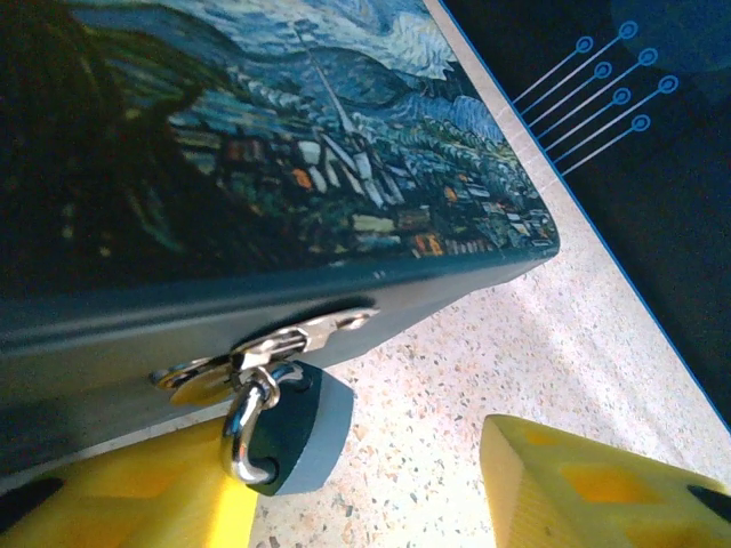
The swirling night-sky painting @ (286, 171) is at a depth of 5cm.
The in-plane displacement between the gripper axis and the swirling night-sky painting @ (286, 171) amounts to 1cm to the left and 6cm up.
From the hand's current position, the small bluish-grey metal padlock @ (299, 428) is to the left.
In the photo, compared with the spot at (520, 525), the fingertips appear higher.
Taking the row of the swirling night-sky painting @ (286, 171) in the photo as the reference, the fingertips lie below it.
